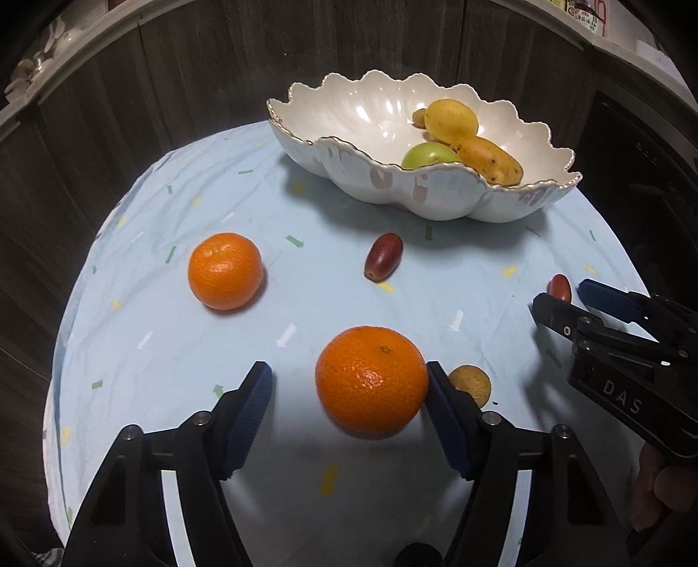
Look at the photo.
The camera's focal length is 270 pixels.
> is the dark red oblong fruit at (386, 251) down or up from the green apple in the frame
down
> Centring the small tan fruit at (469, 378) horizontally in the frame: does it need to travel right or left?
left
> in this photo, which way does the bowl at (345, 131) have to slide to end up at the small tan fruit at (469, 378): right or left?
right
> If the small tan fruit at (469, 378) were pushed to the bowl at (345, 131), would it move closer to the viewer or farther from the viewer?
farther
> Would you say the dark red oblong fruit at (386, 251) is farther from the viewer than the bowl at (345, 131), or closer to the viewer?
closer
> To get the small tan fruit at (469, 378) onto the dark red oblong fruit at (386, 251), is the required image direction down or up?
up
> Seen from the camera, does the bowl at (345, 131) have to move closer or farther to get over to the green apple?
closer
